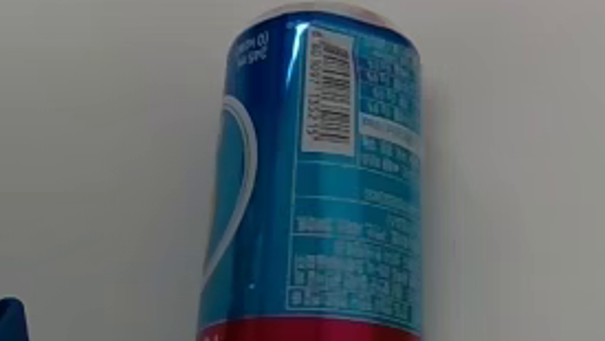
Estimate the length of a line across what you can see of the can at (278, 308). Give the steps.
True span ≈ 4.9 cm
Edge pixels: (200, 304), (420, 316)
Span in pixels = √((420 − 200)² + (316 − 304)²) = 220 px
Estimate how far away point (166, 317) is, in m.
0.223
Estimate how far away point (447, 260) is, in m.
0.239
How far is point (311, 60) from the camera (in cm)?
20.7
